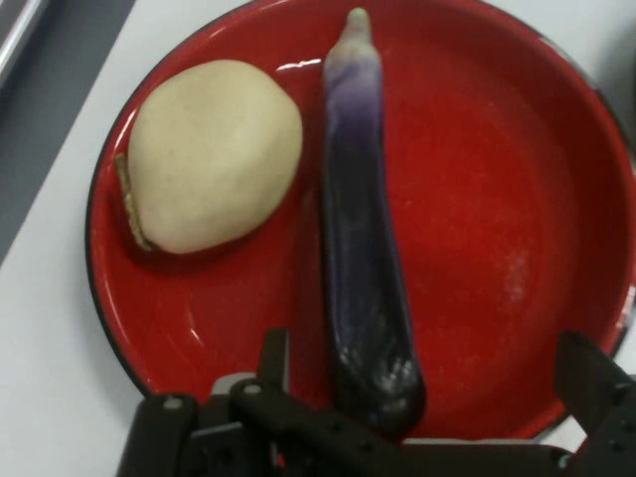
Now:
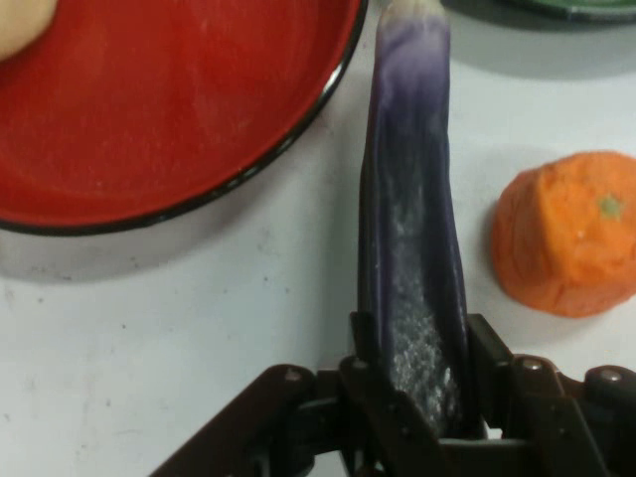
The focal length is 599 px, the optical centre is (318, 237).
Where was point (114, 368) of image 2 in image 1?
out of view
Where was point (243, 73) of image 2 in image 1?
[478, 297]
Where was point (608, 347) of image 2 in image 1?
out of view
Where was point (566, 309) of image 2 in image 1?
out of view
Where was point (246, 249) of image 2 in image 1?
out of view
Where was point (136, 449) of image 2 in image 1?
out of view
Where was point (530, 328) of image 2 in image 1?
out of view
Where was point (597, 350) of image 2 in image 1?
out of view
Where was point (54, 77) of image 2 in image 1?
[279, 260]
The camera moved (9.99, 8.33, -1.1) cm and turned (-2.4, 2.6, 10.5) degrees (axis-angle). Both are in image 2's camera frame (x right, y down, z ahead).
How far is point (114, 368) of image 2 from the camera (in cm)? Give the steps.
In image 1: out of view, so can't triangulate
Depth by eye ≈ 25.9 cm
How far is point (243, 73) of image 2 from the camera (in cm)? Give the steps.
In image 1: (478, 297)
Lens distortion: small
Without the rotation = (478, 297) rotated by (2.4, -2.6, -10.5) degrees = (455, 244)
Disparity in x = 455 − 243 = 212 px
Pixels from centre = 455 − 318 = 137 px
Depth = (focal length × move right − pixels from centre × move ahead) / disparity = (599 × 9.99 − 137 × (-1.1)) / 212 = (5984.01 − (-150.7)) / 212 = 6134.71 / 212 = 28.9 cm
